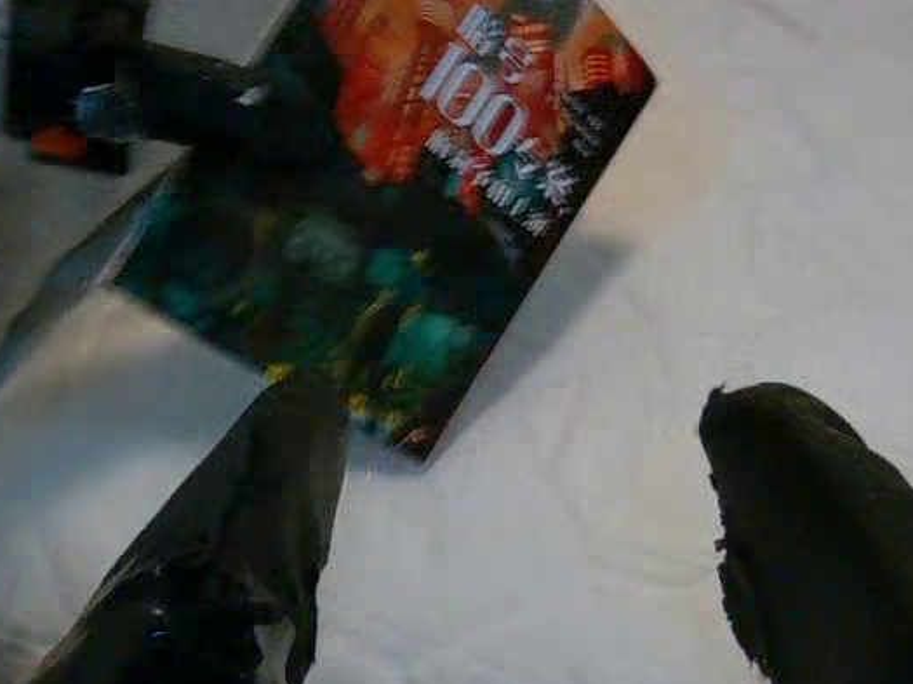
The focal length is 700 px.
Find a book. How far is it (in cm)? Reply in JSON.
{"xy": [479, 91], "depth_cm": 28.2}
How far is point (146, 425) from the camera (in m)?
0.33
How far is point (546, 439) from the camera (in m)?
0.31
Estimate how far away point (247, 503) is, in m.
0.07
